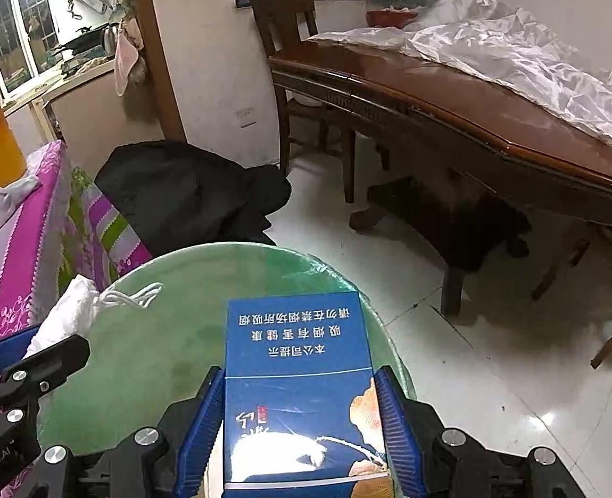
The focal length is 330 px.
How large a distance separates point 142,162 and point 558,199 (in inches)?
58.58

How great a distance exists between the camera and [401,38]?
2.205 feet

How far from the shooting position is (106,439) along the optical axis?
0.638ft

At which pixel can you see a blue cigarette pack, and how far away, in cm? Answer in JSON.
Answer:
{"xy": [302, 406], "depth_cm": 10.0}

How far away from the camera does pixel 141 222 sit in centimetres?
113.2

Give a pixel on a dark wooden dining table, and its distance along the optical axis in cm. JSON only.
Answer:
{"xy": [488, 123], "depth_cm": 35.9}

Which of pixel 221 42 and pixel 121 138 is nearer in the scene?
pixel 221 42

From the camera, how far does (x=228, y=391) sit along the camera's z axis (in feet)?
0.34

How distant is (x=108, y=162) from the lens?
1383 millimetres

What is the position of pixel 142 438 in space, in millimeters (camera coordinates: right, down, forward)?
(-42, 47, 65)

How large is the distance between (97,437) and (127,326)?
0.10 metres

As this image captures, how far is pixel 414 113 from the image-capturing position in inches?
16.75

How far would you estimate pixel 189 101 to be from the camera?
4.363ft

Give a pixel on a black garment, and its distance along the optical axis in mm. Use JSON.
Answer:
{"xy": [190, 193], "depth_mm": 1257}

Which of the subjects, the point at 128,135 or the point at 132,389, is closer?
the point at 132,389

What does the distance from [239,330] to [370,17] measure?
6.398ft

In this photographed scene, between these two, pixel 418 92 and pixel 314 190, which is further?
pixel 314 190

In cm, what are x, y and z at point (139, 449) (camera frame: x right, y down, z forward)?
(-4.1, 4.8, 6.1)

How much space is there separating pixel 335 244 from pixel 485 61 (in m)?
0.90

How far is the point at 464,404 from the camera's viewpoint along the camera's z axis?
31.30 inches
